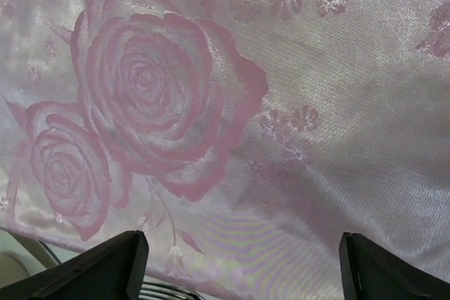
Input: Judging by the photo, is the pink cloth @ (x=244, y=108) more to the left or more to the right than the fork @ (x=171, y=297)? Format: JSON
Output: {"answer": "right"}
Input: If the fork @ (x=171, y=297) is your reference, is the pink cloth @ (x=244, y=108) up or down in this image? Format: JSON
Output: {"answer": "up"}
